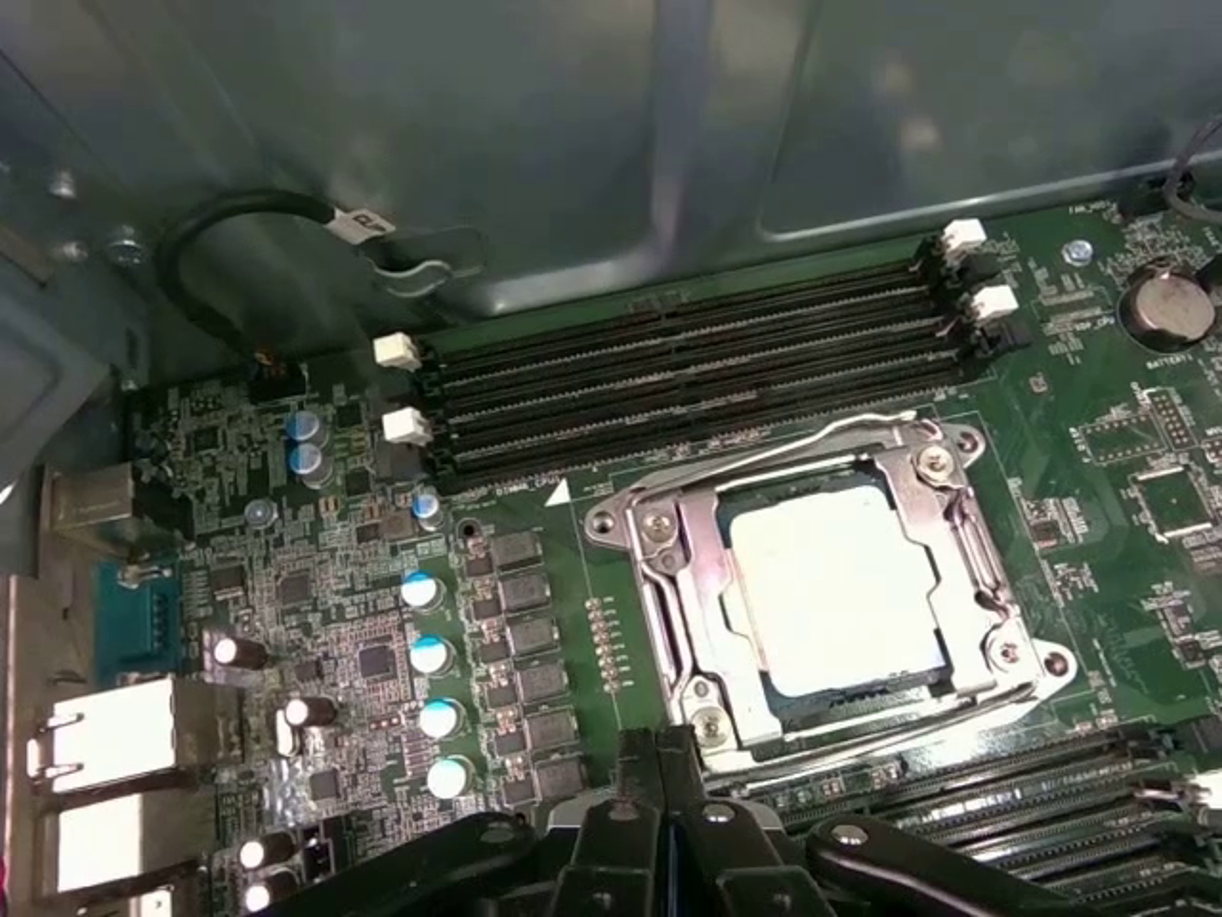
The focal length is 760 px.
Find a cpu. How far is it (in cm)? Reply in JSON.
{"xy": [835, 583], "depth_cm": 17.4}
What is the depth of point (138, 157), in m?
0.14
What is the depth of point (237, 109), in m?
0.13
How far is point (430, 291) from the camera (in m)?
0.19
